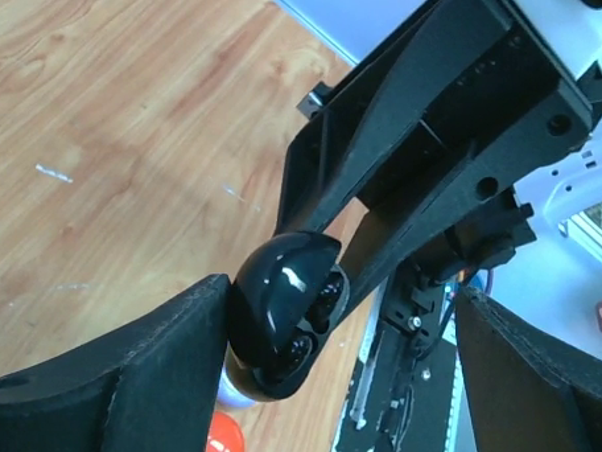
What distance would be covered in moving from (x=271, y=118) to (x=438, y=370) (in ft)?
1.032

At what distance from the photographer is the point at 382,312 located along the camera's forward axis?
0.509m

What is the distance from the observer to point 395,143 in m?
0.175

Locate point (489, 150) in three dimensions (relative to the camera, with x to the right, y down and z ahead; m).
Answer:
(0.066, -0.027, 0.176)

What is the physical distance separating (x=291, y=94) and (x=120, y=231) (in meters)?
0.270

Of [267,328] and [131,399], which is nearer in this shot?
[131,399]

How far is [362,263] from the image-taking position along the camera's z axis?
0.183 m

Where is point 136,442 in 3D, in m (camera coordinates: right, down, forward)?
(-0.026, 0.035, 0.086)

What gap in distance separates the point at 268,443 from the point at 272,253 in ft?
0.977

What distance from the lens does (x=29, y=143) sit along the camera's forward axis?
1.314 ft

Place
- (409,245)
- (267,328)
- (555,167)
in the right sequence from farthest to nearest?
(555,167) > (409,245) > (267,328)

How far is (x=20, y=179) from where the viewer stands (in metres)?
0.385

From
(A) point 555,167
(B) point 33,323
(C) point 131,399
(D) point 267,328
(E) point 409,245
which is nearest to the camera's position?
(C) point 131,399

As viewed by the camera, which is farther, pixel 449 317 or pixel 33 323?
pixel 449 317

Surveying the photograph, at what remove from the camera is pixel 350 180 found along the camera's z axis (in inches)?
6.82

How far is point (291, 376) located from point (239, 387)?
16mm

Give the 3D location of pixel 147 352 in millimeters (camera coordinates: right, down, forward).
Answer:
(-26, 22, 91)

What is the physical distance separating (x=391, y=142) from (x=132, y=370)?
119 millimetres

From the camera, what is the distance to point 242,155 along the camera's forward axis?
0.508m

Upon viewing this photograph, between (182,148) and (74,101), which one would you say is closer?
(74,101)

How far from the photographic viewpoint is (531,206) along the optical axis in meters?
0.440

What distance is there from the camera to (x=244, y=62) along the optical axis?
56.9cm

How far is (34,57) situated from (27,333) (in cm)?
23.0
